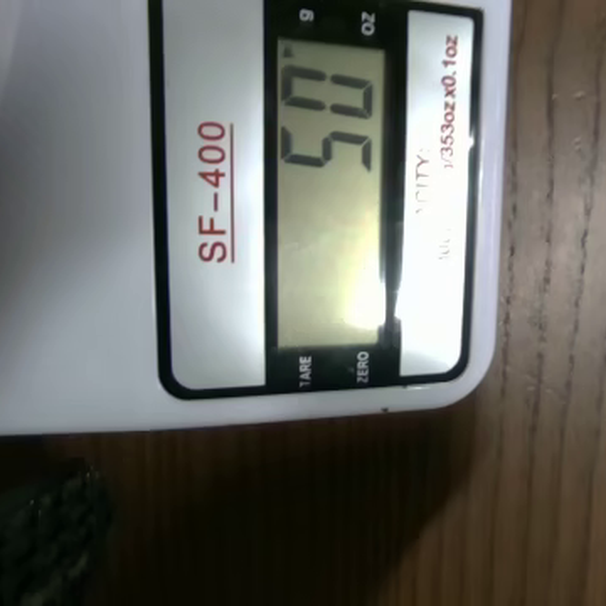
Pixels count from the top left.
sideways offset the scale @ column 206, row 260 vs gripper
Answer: Left 0.026 metres
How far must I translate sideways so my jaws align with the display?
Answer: Left 0.006 metres
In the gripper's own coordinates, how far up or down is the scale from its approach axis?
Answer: Up 0.039 metres
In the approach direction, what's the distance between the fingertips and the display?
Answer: 0.023 metres
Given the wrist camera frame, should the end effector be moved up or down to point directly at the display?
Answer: Up
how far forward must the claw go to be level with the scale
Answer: 0.013 metres
